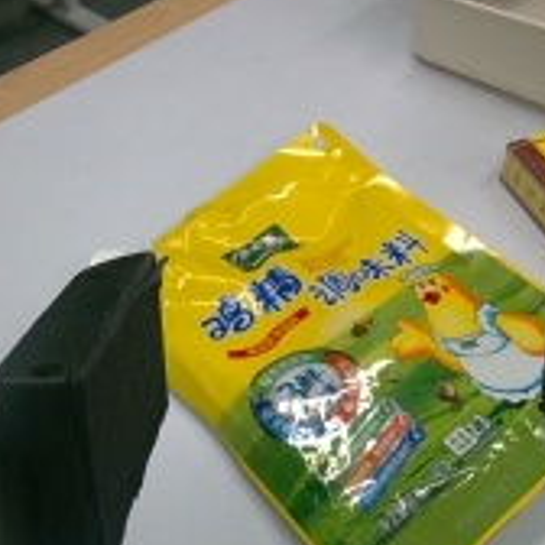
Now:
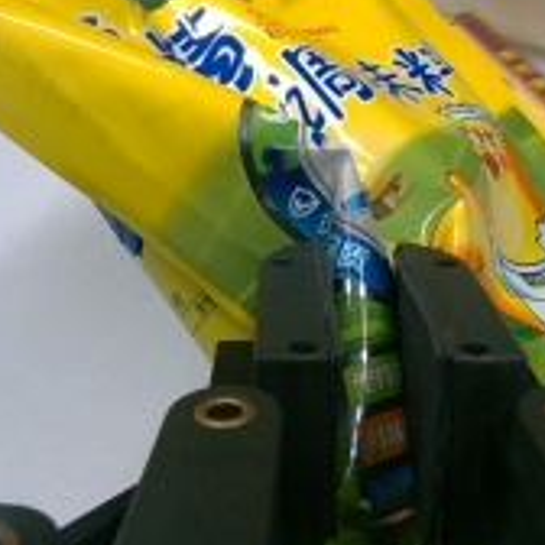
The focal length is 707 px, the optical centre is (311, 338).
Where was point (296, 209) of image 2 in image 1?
moved
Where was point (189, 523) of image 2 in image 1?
on the gripper
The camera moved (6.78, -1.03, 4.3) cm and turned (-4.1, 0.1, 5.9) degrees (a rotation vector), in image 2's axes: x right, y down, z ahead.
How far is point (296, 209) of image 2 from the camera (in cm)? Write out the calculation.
Same point in image 1: it moved, so can't triangulate
Estimated depth: about 12.9 cm
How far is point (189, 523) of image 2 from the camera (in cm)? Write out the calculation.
Same point in image 1: it moves with the camera, so can't triangulate
Estimated depth: about 6.0 cm
